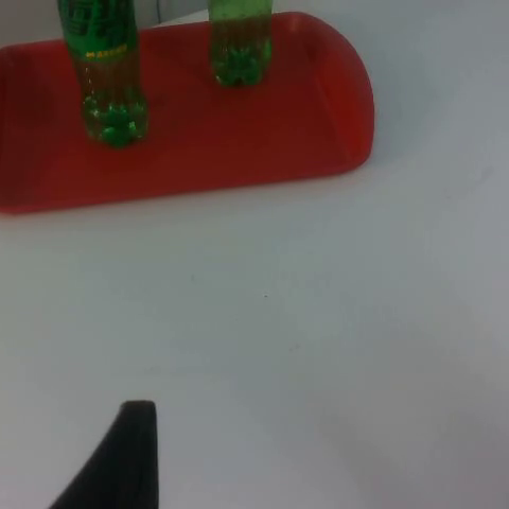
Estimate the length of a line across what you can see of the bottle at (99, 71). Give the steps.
Actual size ≈ 5.4 cm
Edges: (77, 74), (139, 66)
Apparent size = √((139 − 77)² + (74 − 66)²) = 63 px
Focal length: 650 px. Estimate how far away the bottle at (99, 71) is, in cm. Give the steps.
Depth = focal length × actual size ÷ apparent size = 650 × 5.4 ÷ 63 = 55.7 cm
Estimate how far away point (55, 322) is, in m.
0.49
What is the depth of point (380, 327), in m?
0.47
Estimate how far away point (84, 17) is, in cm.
50.9
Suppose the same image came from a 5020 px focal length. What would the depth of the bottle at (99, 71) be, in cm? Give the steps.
Depth = focal length × actual size ÷ apparent size = 5020 × 5.4 ÷ 63 = 430.3 cm
